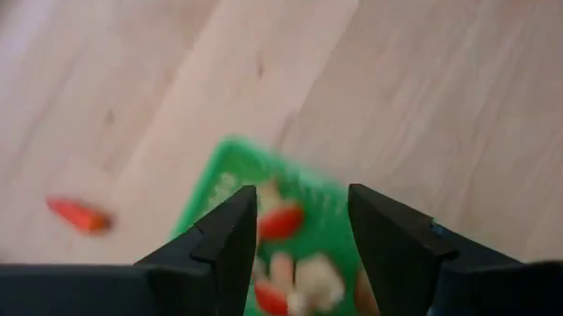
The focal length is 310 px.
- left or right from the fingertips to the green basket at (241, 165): left
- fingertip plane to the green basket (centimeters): 4
